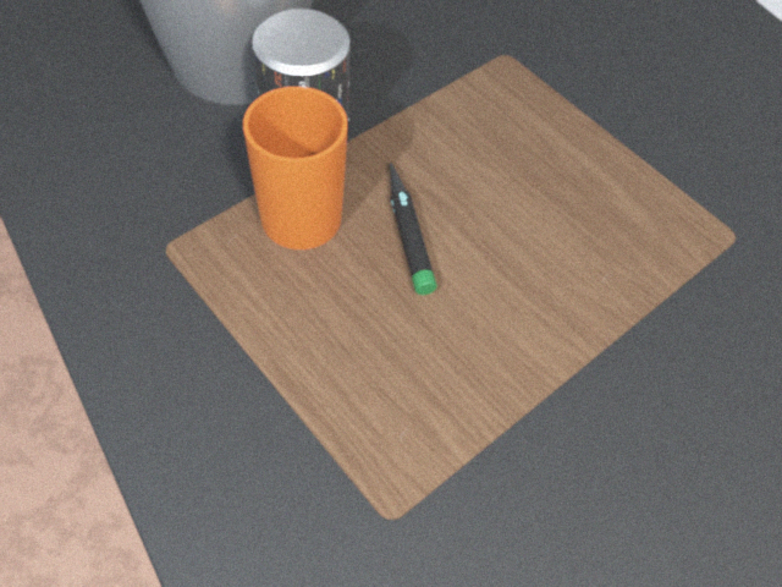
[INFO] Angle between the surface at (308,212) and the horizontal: 88°
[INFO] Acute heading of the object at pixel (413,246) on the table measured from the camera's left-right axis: 78°
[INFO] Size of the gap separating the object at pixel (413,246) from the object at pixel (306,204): 4.1 cm
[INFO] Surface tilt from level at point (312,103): 89°
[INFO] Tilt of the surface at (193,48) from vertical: 9°
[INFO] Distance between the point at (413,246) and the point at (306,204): 9.2 cm
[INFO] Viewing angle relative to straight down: 33°
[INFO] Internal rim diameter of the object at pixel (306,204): 6.6 cm
